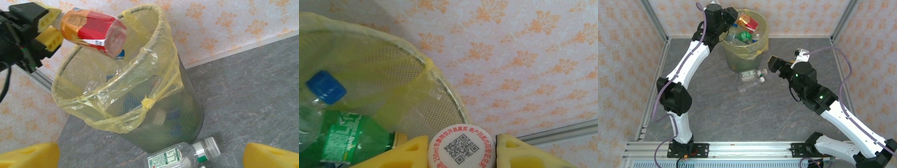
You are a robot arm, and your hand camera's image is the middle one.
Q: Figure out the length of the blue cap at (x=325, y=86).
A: It's 3.2cm long.
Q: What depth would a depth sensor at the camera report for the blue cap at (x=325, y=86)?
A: 19.0cm from the camera.
